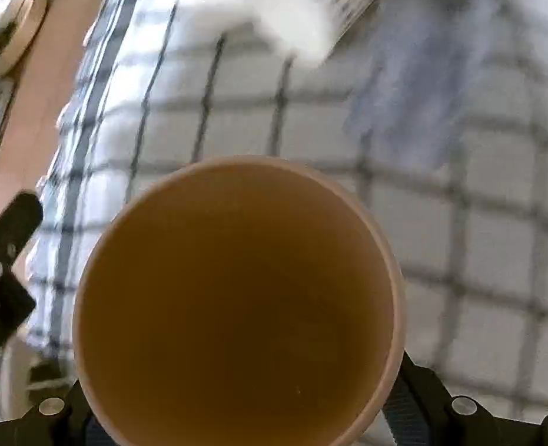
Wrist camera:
Measured from the camera, the spot at column 250, row 123 is 243 mm away.
Measured from the camera, the spot at column 381, row 396 is 64 mm away.
Measured from the camera, the spot at column 348, row 132 is 219 mm away.
Measured from the camera, the spot at column 372, row 284 is 84 mm away.
Measured from the camera, the spot at column 3, row 428 is 61 mm away.
